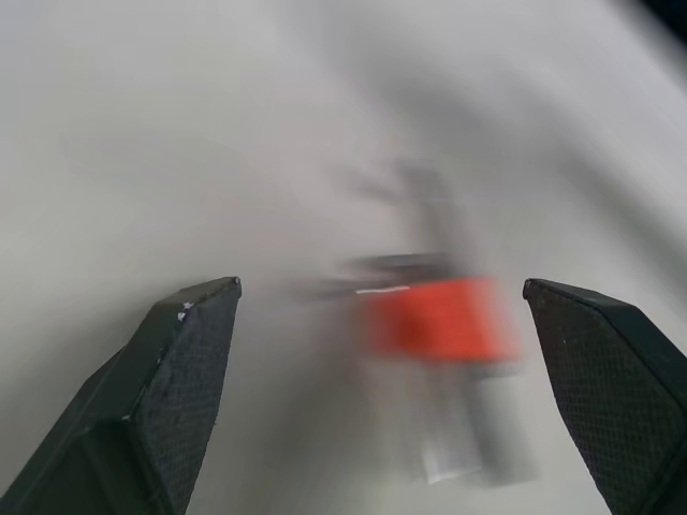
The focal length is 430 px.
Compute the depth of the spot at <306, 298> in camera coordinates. Approximately 11.0 cm.
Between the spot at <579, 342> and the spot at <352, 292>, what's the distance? Approximately 5.7 cm.
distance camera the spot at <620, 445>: 6.7 cm.
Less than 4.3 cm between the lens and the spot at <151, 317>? no
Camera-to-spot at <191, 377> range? Estimated at 7.2 cm.
